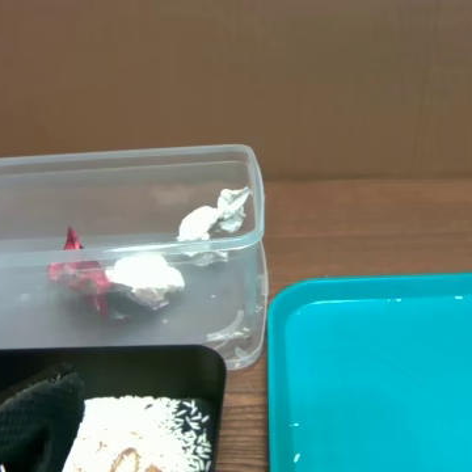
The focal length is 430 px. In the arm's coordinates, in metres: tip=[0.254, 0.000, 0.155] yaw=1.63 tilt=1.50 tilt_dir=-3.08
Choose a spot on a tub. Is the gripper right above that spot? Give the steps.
Tub: pixel (247, 249)
Going straight down, the gripper lands: below the picture
Error right in the picture ~ -0.026 m
Error up in the picture ~ 0.167 m
Picture right, in the arm's axes = (cos(yaw), sin(yaw)) = (cos(1.63), sin(1.63)) = (-0.059, 0.998)
Picture up, in the arm's axes = (-sin(yaw), cos(yaw)) = (-0.998, -0.059)
Move = error right * picture right + error up * picture up = -0.026 * (-0.059, 0.998) + 0.167 * (-0.998, -0.059) = (-0.165, -0.036) m
New position = tip + move = (0.254, 0.000) + (-0.165, -0.036) = (0.089, -0.036) m
Distance to move = sqrt((-0.165)**2 + (-0.036)**2) = 0.169 m
Lined up (within 0.02 m)? 0.169 >= 0.02, so no
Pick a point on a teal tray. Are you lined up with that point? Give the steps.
Teal tray: pixel (458, 354)
Going straight down, the gripper lands: below the picture
Error right in the picture ~ 0.127 m
Error up in the picture ~ 0.167 m
Picture right, in the arm's axes = (cos(yaw), sin(yaw)) = (cos(1.63), sin(1.63)) = (-0.059, 0.998)
Picture up, in the arm's axes = (-sin(yaw), cos(yaw)) = (-0.998, -0.059)
Move = error right * picture right + error up * picture up = 0.127 * (-0.059, 0.998) + 0.167 * (-0.998, -0.059) = (-0.174, 0.117) m
New position = tip + move = (0.254, 0.000) + (-0.174, 0.117) = (0.080, 0.117) m
Distance to move = sqrt((-0.174)**2 + 0.117**2) = 0.210 m
Lined up (within 0.02 m)? 0.210 >= 0.02, so no
